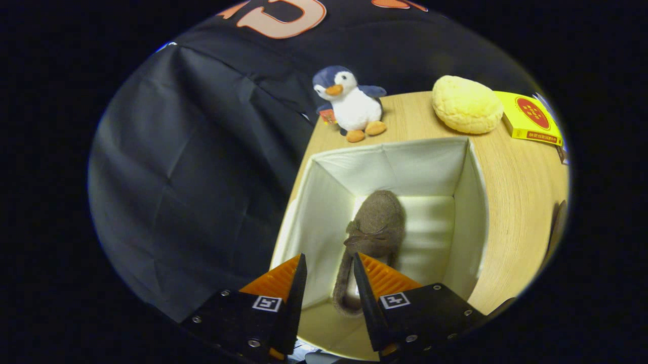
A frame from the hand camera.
depth of the point at (294, 113) = 74.8 centimetres
farther of the brown shoe at (377, 222) and the plush penguin at (352, 103) = The plush penguin
the point at (387, 273) range from camera = 9.6 centimetres
the point at (342, 160) depth value = 20.3 centimetres
